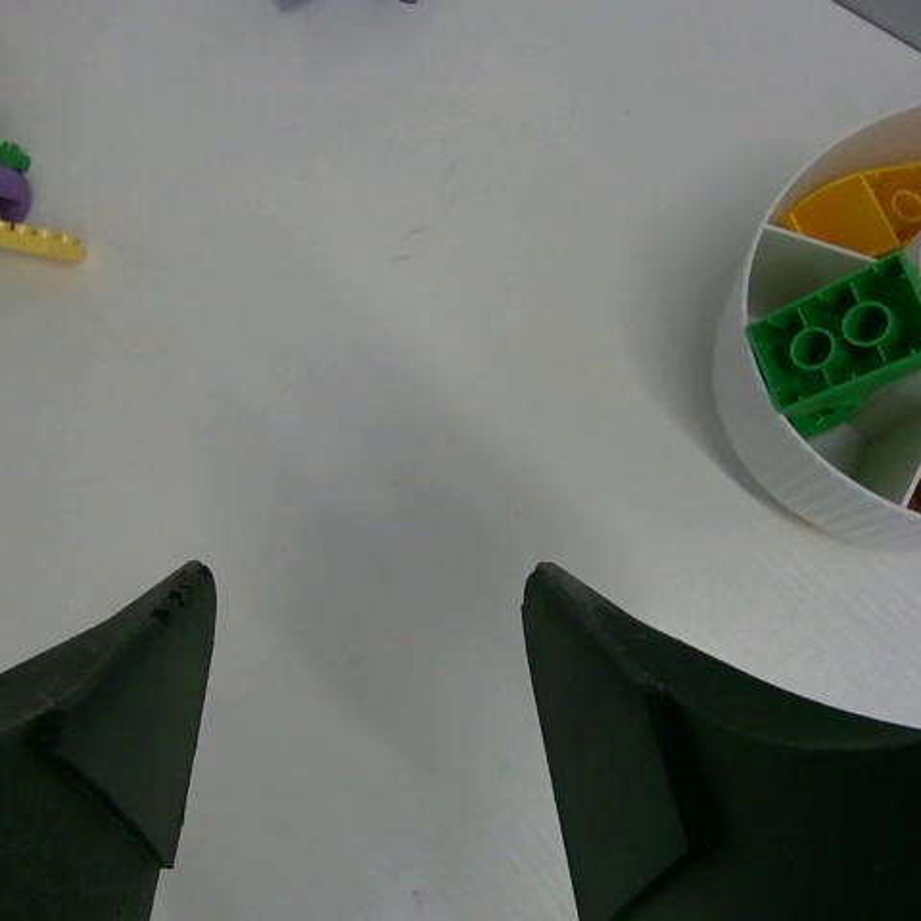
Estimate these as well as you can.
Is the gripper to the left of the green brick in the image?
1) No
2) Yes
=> 2
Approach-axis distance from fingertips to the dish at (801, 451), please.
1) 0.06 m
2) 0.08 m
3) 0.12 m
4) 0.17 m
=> 2
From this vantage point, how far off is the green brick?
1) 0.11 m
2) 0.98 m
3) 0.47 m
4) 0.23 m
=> 4
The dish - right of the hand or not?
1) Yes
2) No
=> 1
